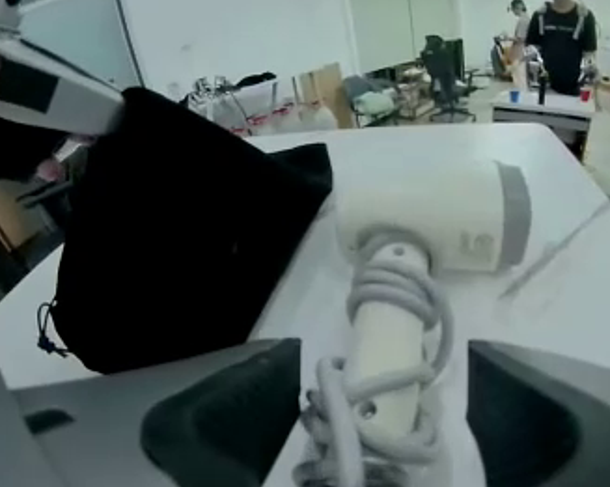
(1) Say the depth of the surface at column 543, row 280. No need to be exact.
Solution: 14 centimeters.
(2) In the actual world, the surface at column 506, row 256 is how far from the surface at column 407, row 43? No need to be exact.
Solution: 485 centimeters.
(3) Of the surface at column 407, row 43 and the surface at column 599, row 308, which one is farther from the camera?
Solution: The surface at column 407, row 43.
(4) Give me the range from the camera to the surface at column 506, row 256. No need to be exact.
Solution: 14 centimeters.
